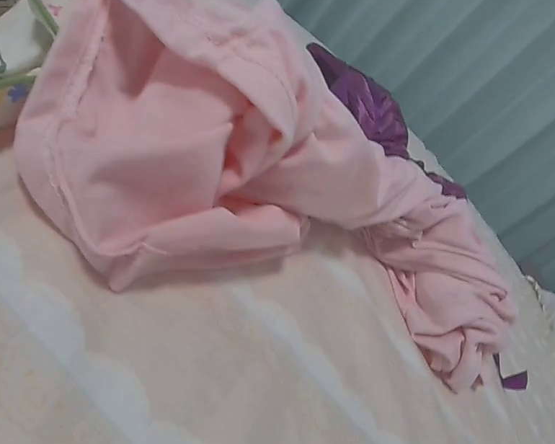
For my depth test, please say which of the spot at pixel (46,190) and the spot at pixel (355,329) is the farther object. Answer in a sentence.
Comparing the spot at pixel (46,190) with the spot at pixel (355,329), the object at greater depth is the spot at pixel (355,329).

quick q: the spot at pixel (229,293) farther from cam than the spot at pixel (305,303)? (yes/no)
No.

Which is more close to camera, the spot at pixel (320,164) or the spot at pixel (105,311)? Answer in a sentence.
Between the spot at pixel (320,164) and the spot at pixel (105,311), the lens is nearest to the spot at pixel (105,311).

Estimate the camera's range to the spot at pixel (211,123). Report lengths in millimeters. Answer in a sentence.
From where the picture was taken, the spot at pixel (211,123) is about 134 millimeters away.

